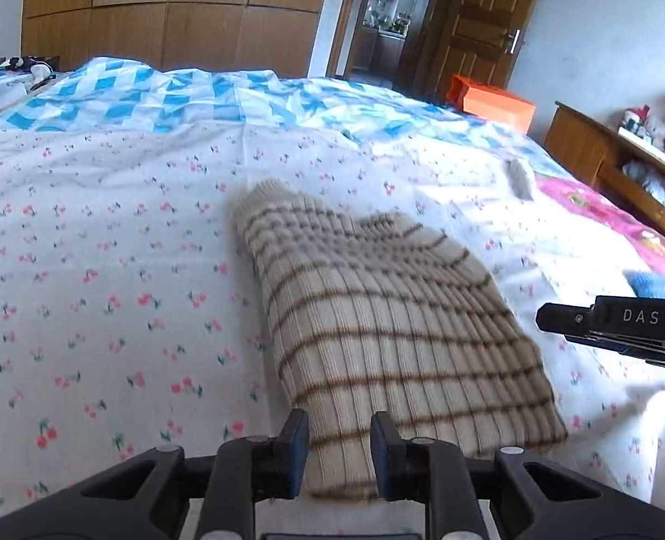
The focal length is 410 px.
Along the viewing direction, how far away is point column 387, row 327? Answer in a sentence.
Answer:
From the viewpoint of this photo, point column 387, row 327 is 239 millimeters away.
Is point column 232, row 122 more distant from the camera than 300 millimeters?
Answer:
Yes.
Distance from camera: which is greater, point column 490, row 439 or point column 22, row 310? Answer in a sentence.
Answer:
Of the pair point column 490, row 439 and point column 22, row 310, the one farther out is point column 22, row 310.
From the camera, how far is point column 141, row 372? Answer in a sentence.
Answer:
From the viewpoint of this photo, point column 141, row 372 is 229 millimeters away.
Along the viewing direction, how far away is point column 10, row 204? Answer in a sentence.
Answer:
From where the picture was taken, point column 10, row 204 is about 337 millimeters away.
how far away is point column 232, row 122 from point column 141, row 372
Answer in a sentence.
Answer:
From point column 141, row 372 to point column 232, row 122 it is 495 millimeters.
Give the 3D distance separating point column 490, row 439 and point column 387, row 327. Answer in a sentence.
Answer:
distance from point column 490, row 439 to point column 387, row 327 is roughly 90 millimeters
